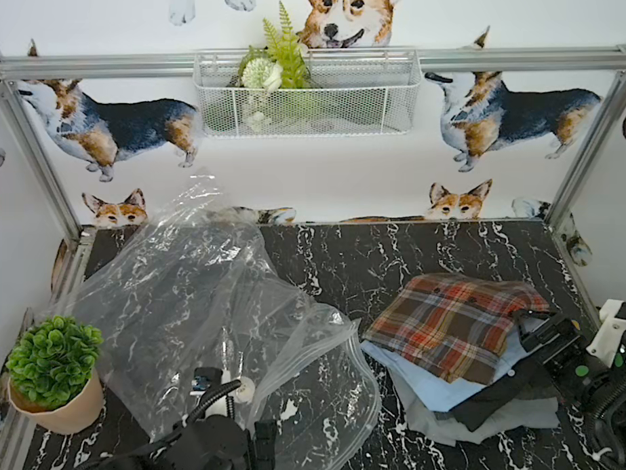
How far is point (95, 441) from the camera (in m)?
0.902
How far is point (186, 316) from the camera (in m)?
1.074
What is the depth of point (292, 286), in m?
1.123
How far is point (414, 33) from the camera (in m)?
0.928
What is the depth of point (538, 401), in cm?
89.1
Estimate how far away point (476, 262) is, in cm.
116.6
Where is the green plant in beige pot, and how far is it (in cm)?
(55, 382), 82.5 cm
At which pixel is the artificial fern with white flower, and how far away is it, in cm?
(281, 64), 83.2 cm
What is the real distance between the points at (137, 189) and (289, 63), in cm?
54.1
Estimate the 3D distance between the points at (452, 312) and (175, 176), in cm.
66.2
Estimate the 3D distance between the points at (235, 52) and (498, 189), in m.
0.705
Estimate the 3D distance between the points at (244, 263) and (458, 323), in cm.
49.4
